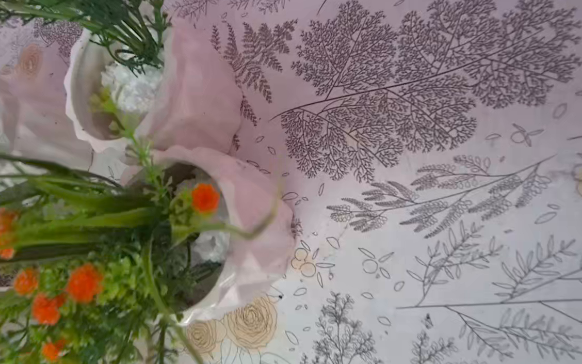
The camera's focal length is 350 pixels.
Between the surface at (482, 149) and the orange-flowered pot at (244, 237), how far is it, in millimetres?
As the crow flies, the orange-flowered pot at (244, 237) to the surface at (482, 149) is 138 mm.

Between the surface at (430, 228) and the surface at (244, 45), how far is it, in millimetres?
As the crow flies, the surface at (244, 45) to the surface at (430, 228) is 168 mm.

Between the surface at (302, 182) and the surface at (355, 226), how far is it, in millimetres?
As the crow flies, the surface at (355, 226) to the surface at (302, 182) is 42 mm.

